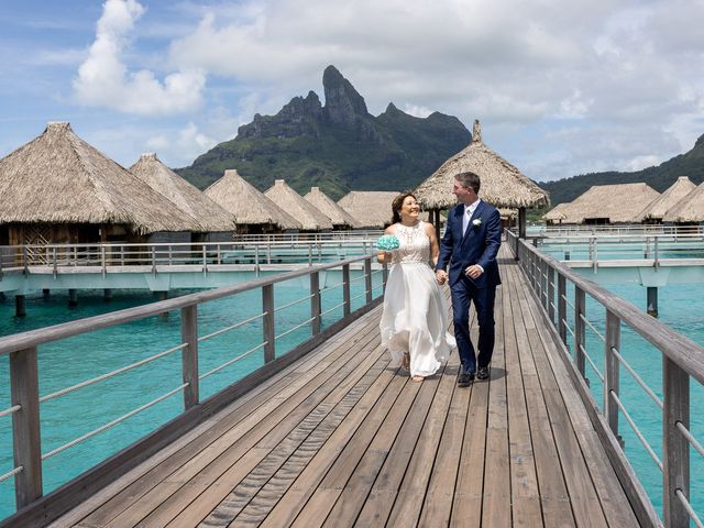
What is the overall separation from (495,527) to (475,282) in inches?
105

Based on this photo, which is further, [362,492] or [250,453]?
[250,453]

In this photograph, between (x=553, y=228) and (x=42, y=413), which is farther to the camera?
(x=553, y=228)

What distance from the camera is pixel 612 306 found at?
11.3 feet

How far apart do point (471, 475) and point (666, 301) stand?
77.8ft

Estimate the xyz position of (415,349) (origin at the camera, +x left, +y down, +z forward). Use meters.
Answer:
(-0.53, 0.72, 5.77)

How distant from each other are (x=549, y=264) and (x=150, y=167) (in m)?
28.1

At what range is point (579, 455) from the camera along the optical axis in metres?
3.70

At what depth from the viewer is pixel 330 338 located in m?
8.24

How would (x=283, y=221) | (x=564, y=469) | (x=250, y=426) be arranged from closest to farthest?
(x=564, y=469), (x=250, y=426), (x=283, y=221)

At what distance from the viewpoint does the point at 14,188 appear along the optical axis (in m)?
24.9

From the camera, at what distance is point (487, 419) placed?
4.48 m

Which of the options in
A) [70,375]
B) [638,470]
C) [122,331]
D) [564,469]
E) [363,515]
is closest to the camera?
[363,515]

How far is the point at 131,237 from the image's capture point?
27000 millimetres

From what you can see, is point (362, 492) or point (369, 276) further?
point (369, 276)

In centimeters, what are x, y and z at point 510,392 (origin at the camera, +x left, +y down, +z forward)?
(-123, 99, 529)

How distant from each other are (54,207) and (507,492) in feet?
77.6

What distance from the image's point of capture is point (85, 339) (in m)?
18.6

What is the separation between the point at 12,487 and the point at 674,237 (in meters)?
17.9

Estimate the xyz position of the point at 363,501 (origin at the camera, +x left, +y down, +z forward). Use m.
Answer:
(-0.05, 1.08, 3.11)

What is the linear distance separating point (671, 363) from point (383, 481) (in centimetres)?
153

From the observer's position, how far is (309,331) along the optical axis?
61.5 feet

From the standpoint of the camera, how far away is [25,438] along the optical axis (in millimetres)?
2904
